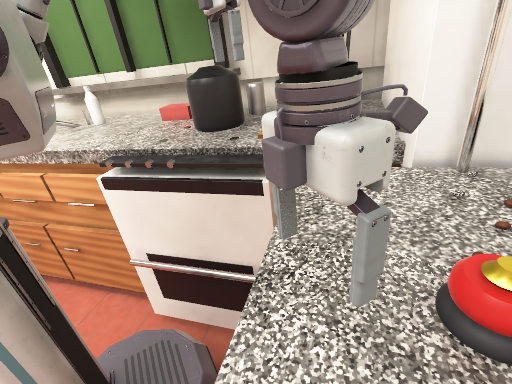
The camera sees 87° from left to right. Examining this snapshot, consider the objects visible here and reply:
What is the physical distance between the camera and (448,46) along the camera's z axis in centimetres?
54.9

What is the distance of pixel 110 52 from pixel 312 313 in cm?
190.3

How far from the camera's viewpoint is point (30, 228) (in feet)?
5.006

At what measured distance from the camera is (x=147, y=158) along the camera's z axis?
1.006 meters

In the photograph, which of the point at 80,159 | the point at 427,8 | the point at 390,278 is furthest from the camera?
the point at 80,159

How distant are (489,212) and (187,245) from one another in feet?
3.050

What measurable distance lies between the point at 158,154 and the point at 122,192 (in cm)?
20.4

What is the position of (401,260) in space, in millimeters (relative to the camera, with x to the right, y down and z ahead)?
(211, 99, 394)

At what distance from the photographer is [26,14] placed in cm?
56.6

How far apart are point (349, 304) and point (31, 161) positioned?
1499 mm

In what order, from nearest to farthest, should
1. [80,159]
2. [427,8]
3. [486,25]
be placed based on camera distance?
[486,25]
[427,8]
[80,159]

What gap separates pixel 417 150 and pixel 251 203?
0.489 m

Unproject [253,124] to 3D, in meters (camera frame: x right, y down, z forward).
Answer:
(-0.011, -0.298, 1.195)

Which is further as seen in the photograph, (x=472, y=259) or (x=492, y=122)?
(x=492, y=122)

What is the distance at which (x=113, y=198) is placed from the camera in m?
1.072

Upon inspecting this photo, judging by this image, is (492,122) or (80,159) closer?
(492,122)

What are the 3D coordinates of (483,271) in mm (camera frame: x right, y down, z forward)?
(234, 82, 278)

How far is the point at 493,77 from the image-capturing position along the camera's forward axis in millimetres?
508

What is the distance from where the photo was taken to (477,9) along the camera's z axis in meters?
0.511

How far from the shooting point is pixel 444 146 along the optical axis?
0.638 m

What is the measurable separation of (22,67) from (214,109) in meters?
0.744

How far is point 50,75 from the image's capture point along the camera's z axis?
73.43 inches
